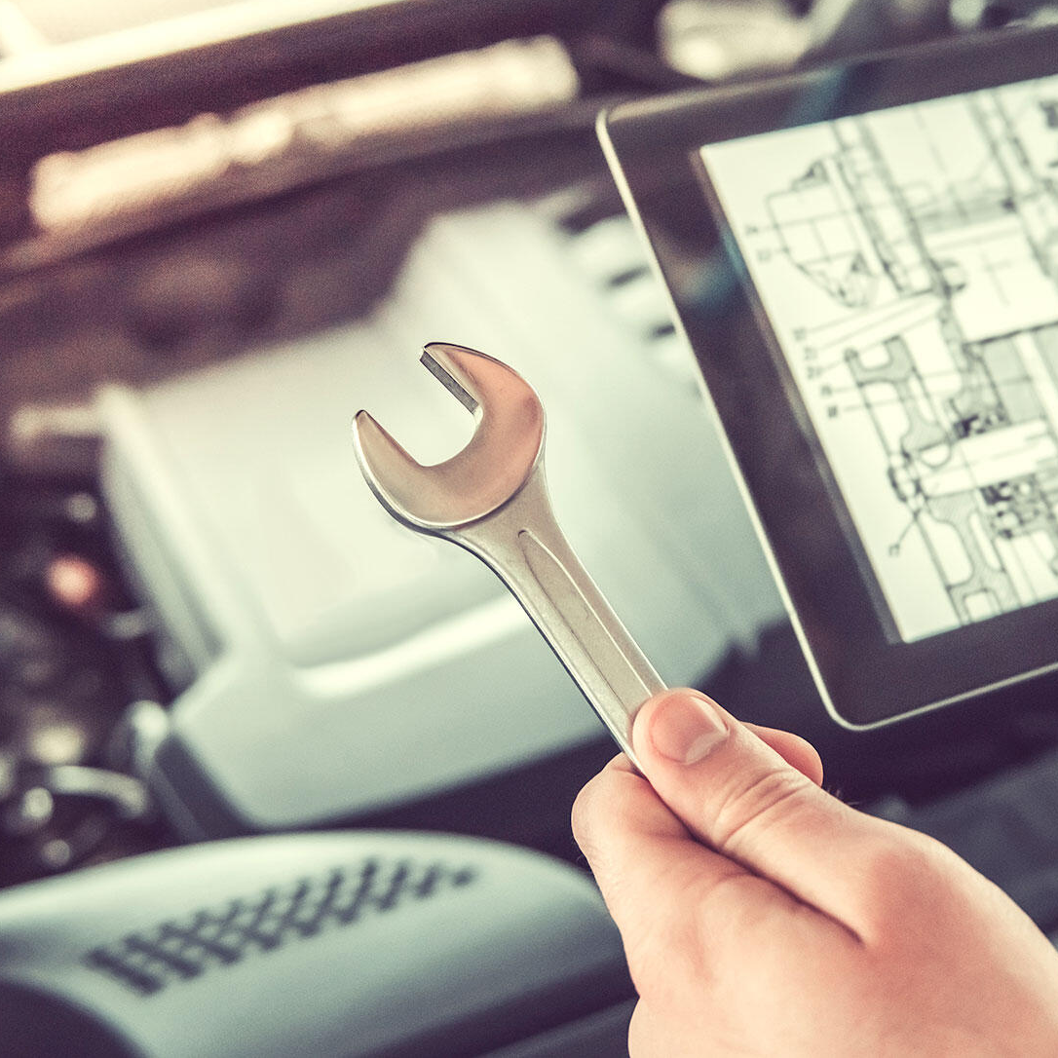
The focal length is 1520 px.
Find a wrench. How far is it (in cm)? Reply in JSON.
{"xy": [512, 525], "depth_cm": 38.0}
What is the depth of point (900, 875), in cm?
32.7
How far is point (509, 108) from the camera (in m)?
0.656
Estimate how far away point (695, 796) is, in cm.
34.5
